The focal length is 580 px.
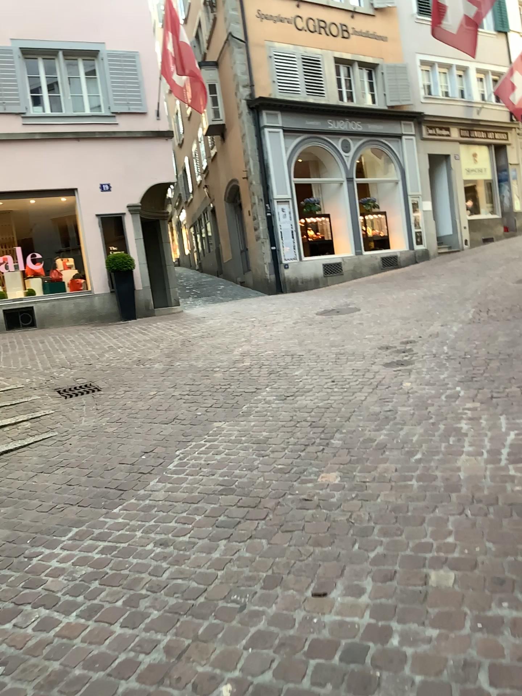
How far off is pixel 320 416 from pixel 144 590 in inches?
85.6

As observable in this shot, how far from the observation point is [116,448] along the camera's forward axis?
162 inches

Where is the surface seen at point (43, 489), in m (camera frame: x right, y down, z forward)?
(-1.31, 0.90, 3.51)

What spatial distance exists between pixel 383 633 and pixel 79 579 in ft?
4.33

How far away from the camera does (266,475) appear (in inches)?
129

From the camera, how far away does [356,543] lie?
7.81 ft

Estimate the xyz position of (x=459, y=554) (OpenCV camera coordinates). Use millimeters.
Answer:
(748, 803, 2170)

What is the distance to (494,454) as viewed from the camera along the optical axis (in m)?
3.03

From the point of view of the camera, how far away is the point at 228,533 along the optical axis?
2668mm

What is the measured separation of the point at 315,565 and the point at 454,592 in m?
0.54

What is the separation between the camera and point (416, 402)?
13.8 feet

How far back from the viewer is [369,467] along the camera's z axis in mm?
3137

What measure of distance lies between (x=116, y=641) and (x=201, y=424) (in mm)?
2479

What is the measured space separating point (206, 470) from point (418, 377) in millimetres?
2206

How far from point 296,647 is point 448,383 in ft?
10.3

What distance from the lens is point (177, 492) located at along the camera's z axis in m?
3.22

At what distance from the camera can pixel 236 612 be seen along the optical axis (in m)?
2.06

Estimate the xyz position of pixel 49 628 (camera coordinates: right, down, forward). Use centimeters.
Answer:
(-78, 107, 215)
